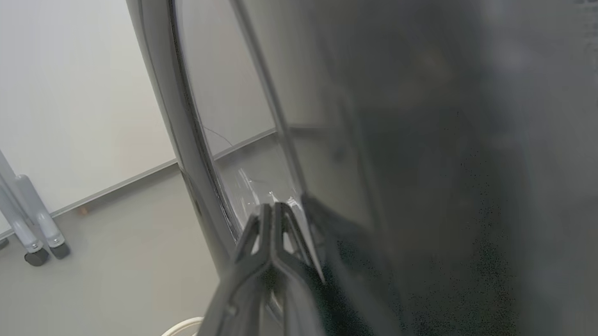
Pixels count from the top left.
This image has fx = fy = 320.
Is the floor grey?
Yes, the floor is grey.
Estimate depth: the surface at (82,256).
Around 33.3 inches
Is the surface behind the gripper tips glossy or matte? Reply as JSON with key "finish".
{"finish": "glossy"}
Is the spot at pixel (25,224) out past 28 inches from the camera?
Yes
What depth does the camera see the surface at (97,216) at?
Around 39.8 inches
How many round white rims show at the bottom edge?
One round white rim is partly visible at the bottom edge.
